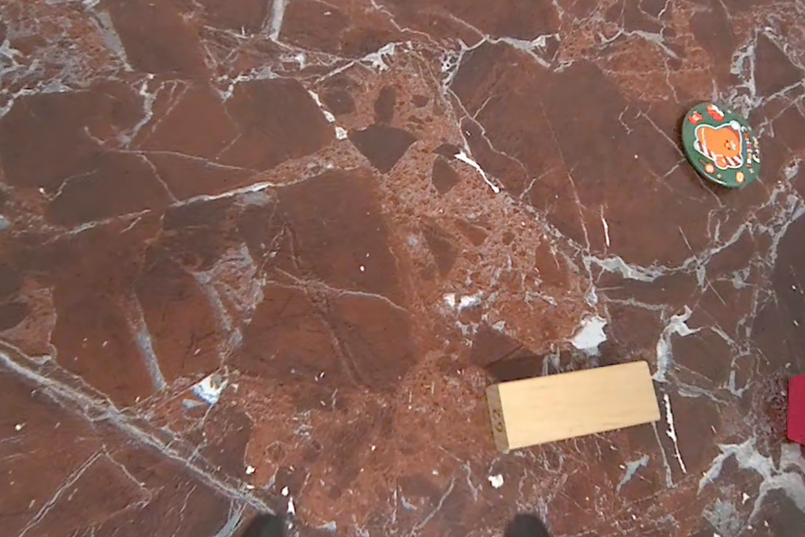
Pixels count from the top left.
<question>Is the round badge @ (714,132) narrow enough to fit in the gripper, which opens to 0.9 inches? (Y/N)</question>
<answer>N</answer>
<question>Without touching the camera, which way should the round badge @ (714,132) be moved sideways so that it's centred horizontally in the frame?</question>
<answer>left</answer>
